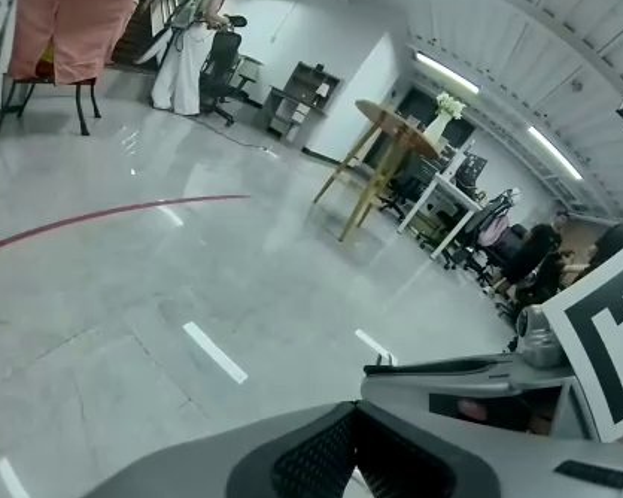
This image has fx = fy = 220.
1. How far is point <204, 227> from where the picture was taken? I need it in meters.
0.810 m.
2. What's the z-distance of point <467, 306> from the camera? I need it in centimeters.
163.5 cm.
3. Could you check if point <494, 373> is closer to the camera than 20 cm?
Yes.
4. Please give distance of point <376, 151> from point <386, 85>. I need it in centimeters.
169.4 cm.
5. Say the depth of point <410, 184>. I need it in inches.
110.7 in.
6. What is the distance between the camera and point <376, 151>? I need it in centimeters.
531.9 cm.
